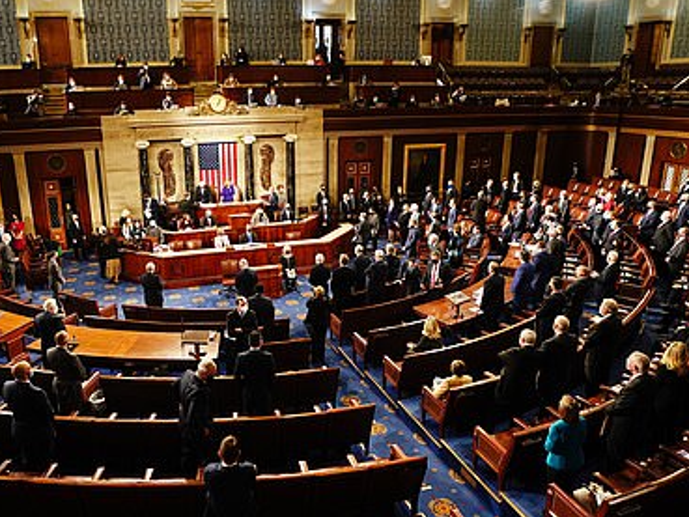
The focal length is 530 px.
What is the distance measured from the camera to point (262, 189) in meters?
16.9

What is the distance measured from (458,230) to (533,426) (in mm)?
7291

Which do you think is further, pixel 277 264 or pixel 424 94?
pixel 424 94

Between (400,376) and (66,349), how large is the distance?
13.5 ft

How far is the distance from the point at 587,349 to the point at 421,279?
4.31 meters

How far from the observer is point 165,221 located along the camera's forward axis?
14926 mm

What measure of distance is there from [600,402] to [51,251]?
11.3 m

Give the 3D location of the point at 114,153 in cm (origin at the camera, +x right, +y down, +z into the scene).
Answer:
(-682, -310, 1498)

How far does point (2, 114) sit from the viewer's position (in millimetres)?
14780

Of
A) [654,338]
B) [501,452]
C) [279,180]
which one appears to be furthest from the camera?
[279,180]

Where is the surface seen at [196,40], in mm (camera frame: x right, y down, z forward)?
(-5478, -8060, 18875)

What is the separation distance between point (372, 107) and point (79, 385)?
14871 millimetres

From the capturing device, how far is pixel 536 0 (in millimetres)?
23703

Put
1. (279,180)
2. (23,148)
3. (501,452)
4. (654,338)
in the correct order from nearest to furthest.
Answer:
(501,452) < (654,338) < (23,148) < (279,180)

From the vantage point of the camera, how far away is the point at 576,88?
23735mm

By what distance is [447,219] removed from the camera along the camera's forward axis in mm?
15454

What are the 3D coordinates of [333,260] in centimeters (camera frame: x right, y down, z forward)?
(-37, 3, 1418)

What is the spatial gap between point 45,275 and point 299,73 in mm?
11751

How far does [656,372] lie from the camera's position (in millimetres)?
5671

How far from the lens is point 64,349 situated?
17.8ft

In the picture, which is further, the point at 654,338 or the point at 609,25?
the point at 609,25

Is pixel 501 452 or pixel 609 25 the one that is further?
pixel 609 25

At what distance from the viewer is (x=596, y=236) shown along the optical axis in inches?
508
